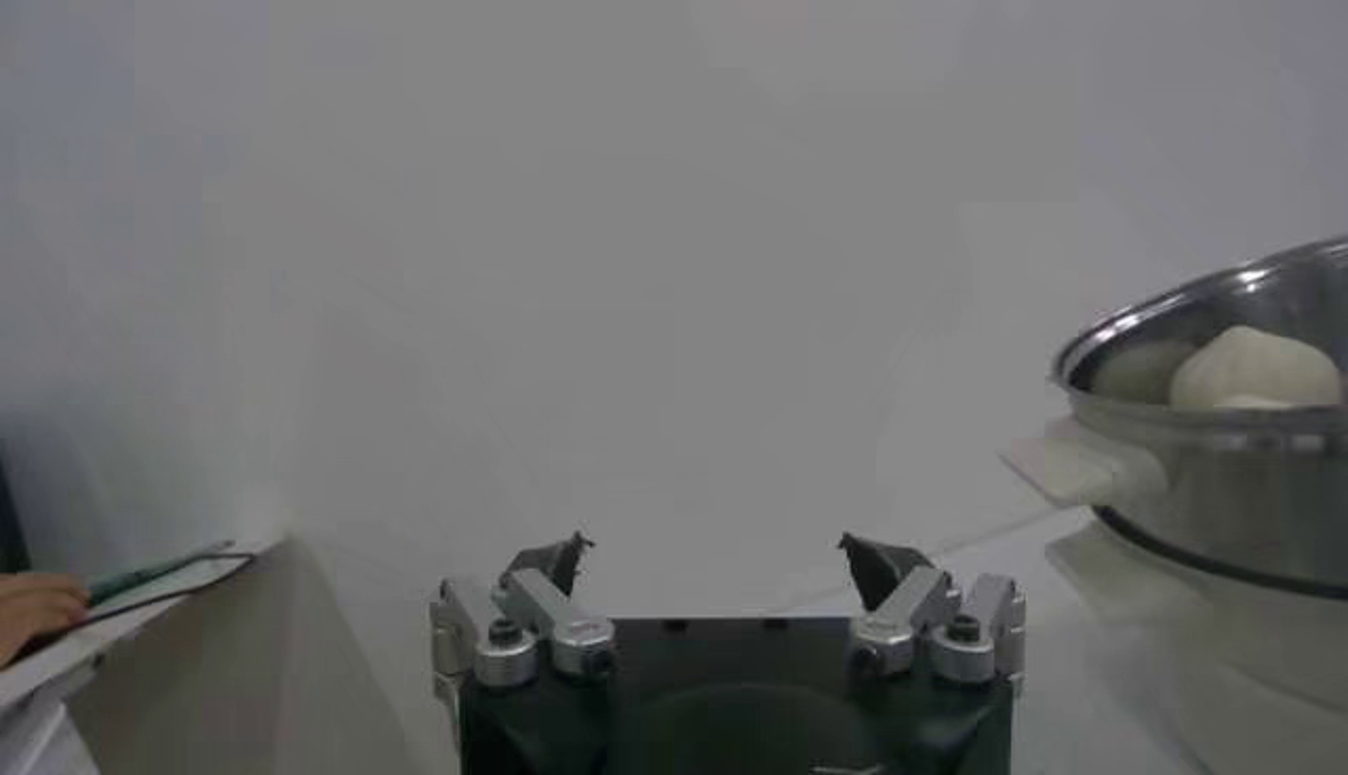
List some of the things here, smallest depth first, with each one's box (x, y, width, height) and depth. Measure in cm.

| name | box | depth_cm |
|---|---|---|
| metal steamer pot | [1005, 238, 343, 362] | 27.2 |
| white steamed bun | [1169, 326, 175, 85] | 37.8 |
| green pen | [88, 541, 146, 68] | 64.1 |

